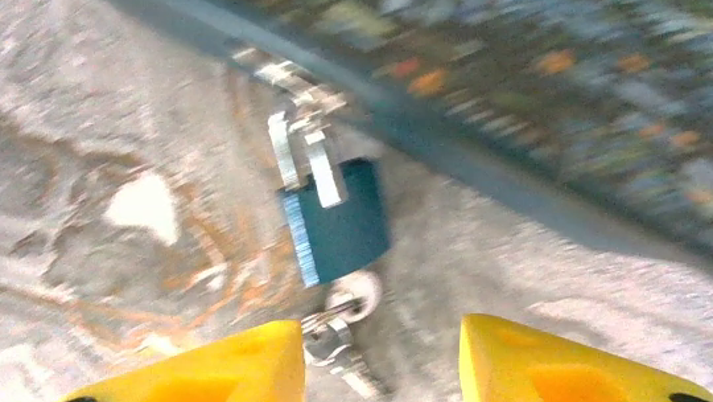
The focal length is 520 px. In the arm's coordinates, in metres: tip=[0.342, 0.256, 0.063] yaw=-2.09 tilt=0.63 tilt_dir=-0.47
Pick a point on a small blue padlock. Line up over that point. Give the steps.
Small blue padlock: pixel (355, 238)
Where the gripper would land: (388, 309)
Gap right in the image ≈ -0.007 m
Gap up in the image ≈ 0.019 m
Image right, in the arm's axes = (cos(yaw), sin(yaw)) = (cos(-2.09), sin(-2.09)) = (-0.496, -0.868)
Image up, in the arm's axes = (-sin(yaw), cos(yaw)) = (0.868, -0.496)
Move = gap right × image right + gap up × image up = -0.007 × (-0.496, -0.868) + 0.019 × (0.868, -0.496) = (0.020, -0.003) m
Goal = tip + move = (0.342, 0.256) + (0.020, -0.003) = (0.362, 0.253) m
Length of the move = √(0.020² + (-0.003)²) = 0.02022 m
Lined up before the move (within 0.02 m)? 0.02022 ≥ 0.02, so no
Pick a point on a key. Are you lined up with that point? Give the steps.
Key: pixel (329, 345)
Where the gripper would land: (388, 309)
Gap right in the image ≈ -0.016 m
Gap up in the image ≈ -0.009 m
Image right, in the arm's axes = (cos(yaw), sin(yaw)) = (cos(-2.09), sin(-2.09)) = (-0.496, -0.868)
Image up, in the arm's axes = (-sin(yaw), cos(yaw)) = (0.868, -0.496)
Move = gap right × image right + gap up × image up = -0.016 × (-0.496, -0.868) + (-0.009) × (0.868, -0.496) = (0.000, 0.018) m
Goal = tip + move = (0.342, 0.256) + (0.000, 0.018) = (0.342, 0.274) m
Length of the move = √(0.000² + 0.018²) = 0.018 m
Lined up (within 0.02 m)? 0.018 < 0.02, so yes
